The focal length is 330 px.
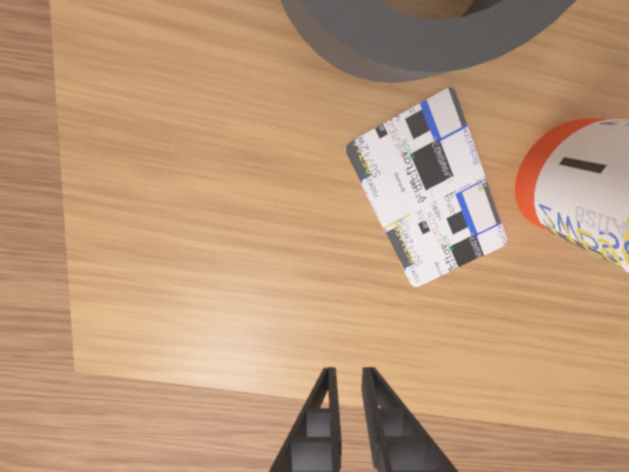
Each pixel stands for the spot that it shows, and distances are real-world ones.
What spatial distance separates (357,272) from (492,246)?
0.072 metres

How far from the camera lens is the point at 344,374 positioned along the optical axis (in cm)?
20.1

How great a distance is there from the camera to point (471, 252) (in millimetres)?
174

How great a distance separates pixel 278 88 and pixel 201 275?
10.0cm

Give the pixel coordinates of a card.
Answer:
(428, 188)

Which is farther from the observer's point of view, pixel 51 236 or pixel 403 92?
pixel 51 236

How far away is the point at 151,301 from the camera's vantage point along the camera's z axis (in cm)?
17.8

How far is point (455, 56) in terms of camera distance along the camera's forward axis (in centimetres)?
9.8

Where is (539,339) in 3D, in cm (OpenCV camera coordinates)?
(13.4, 6.2, 19.8)

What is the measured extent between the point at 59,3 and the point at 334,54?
11.0cm

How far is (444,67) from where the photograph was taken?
0.323 feet

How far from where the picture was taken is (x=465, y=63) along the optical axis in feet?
0.323

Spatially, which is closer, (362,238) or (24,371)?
(362,238)

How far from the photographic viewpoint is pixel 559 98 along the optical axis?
149 mm

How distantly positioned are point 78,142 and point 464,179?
178mm

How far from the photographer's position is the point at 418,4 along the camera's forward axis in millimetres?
133

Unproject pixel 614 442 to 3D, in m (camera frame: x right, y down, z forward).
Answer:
(0.215, 0.147, 0.237)

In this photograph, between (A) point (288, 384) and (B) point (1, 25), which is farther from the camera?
(A) point (288, 384)
